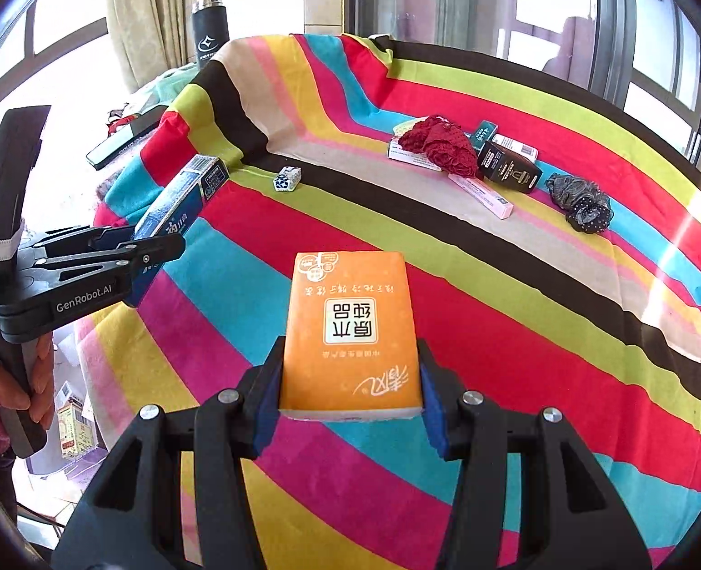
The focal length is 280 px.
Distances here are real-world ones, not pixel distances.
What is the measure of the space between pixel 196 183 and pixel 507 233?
0.905 feet

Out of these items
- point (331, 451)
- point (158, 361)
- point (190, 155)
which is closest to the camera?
point (331, 451)

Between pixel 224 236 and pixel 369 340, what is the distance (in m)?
0.187

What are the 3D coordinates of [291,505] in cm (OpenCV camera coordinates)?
(-2.9, 10.8, 10.3)

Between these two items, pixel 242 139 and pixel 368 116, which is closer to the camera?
pixel 242 139

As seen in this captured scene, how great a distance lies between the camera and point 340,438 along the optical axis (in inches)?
5.07

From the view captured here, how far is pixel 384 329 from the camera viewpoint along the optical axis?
0.106m

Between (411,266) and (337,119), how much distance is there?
0.337 meters

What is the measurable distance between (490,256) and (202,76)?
0.362 meters

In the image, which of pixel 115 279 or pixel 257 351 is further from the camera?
pixel 257 351

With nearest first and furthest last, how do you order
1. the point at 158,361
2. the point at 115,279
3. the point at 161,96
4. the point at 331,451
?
the point at 115,279 → the point at 331,451 → the point at 158,361 → the point at 161,96

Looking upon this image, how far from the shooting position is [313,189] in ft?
0.928

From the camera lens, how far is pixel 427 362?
99 mm

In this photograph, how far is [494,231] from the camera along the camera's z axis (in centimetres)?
24.2

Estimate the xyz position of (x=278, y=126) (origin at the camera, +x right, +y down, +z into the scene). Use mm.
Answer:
(-104, -225, 345)

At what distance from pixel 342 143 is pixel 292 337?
350mm

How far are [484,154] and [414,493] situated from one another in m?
0.330

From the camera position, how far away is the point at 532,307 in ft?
0.596

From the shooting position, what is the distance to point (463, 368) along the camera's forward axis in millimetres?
153

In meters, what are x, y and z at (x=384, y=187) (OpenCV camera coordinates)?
(0.037, -0.104, 0.286)

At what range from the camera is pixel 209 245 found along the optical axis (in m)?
0.225

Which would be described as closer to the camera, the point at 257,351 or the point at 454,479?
the point at 454,479

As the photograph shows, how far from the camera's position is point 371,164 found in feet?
1.064
